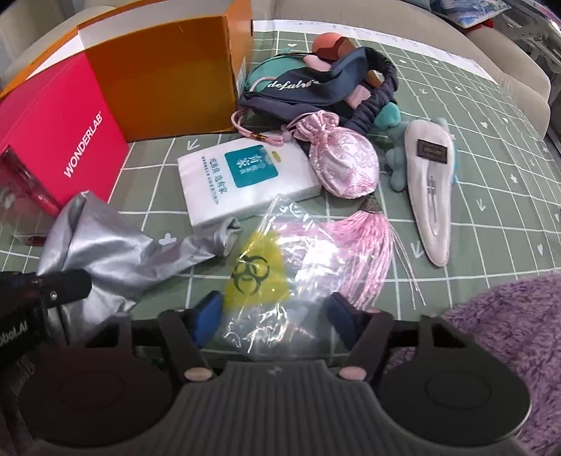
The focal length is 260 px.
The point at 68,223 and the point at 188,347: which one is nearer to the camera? Checking the point at 68,223 against the point at 188,347, the one with less depth is the point at 188,347.
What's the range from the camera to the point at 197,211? Along the camera's viewing axis, the point at 197,211 is 7 inches out.
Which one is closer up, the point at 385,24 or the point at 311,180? Of the point at 311,180 and the point at 385,24, the one nearer the lens is the point at 311,180.
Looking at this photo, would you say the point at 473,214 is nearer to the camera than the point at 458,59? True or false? True.
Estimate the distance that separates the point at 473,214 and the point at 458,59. As the crow flies, the point at 473,214 to the point at 458,59 is 19 inches.
